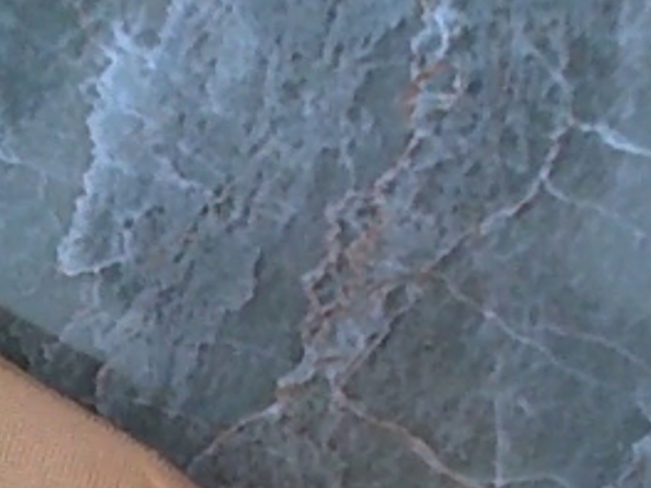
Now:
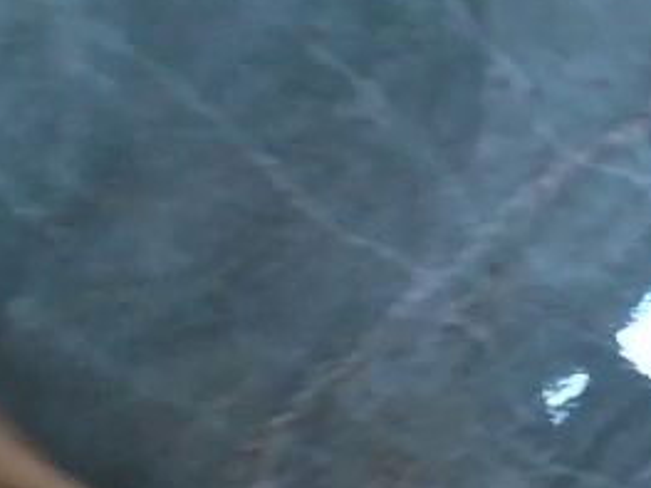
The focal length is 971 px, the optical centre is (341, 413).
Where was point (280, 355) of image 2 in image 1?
out of view
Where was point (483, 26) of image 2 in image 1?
out of view
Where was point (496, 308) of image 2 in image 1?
out of view
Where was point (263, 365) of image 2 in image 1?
out of view
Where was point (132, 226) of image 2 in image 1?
out of view
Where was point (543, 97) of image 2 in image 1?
out of view
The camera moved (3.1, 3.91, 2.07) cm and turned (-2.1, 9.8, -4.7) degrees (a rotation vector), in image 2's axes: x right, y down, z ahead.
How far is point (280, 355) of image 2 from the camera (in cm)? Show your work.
In image 1: out of view, so can't triangulate
Depth ≈ 8.0 cm
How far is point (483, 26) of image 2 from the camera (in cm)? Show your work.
In image 1: out of view, so can't triangulate
Depth ≈ 7.2 cm
